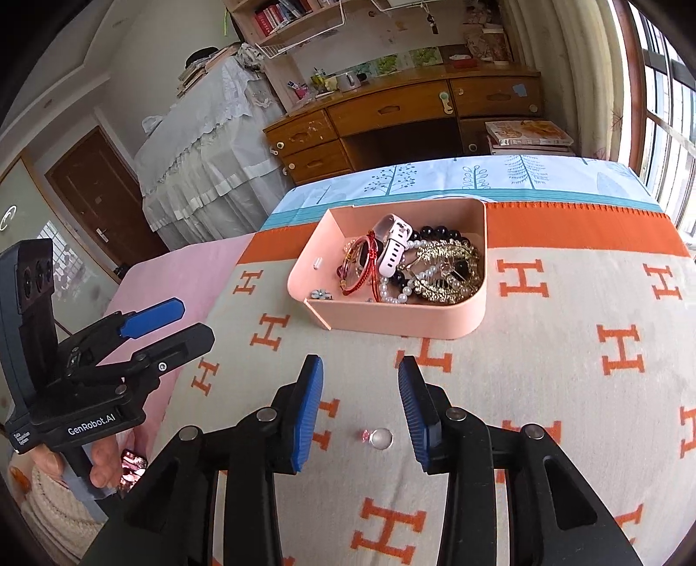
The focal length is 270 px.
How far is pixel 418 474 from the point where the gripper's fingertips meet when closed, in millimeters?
95

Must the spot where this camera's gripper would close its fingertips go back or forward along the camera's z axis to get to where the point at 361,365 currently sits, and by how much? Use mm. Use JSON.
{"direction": "forward", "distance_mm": 93}

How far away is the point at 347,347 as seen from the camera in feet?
0.780

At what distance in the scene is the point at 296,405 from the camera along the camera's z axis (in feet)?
0.268

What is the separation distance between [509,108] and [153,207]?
7.814 ft

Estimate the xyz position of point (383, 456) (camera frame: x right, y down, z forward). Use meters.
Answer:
(0.017, 0.113, 0.169)

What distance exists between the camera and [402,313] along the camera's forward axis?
192mm

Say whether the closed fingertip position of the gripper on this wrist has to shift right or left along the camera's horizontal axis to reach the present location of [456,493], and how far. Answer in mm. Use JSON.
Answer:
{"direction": "right", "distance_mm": 21}

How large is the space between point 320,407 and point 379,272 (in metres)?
0.127

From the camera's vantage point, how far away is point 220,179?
1.181 m

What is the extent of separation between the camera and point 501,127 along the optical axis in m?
0.593

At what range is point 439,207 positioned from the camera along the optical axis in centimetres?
24.7

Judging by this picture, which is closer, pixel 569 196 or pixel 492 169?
pixel 569 196

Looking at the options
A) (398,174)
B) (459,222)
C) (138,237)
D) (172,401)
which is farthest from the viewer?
(138,237)

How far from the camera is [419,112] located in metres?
0.791

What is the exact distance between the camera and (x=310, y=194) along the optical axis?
0.464m

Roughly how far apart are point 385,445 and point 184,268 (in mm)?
960

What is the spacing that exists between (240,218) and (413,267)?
1457mm

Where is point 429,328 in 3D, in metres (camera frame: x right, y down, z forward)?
(0.053, 0.022, 0.199)

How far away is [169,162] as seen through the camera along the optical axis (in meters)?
1.263

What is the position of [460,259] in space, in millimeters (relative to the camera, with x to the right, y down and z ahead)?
(90, -36, 226)

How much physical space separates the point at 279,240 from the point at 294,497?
34.9 cm

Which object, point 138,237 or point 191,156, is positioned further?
point 138,237

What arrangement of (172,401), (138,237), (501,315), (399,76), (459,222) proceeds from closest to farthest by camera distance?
(501,315)
(459,222)
(172,401)
(399,76)
(138,237)

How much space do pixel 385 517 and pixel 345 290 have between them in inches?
8.02

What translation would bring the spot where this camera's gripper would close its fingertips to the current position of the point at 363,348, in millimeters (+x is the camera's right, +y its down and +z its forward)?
(2, 6, 102)

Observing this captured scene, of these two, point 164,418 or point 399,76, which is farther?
point 399,76
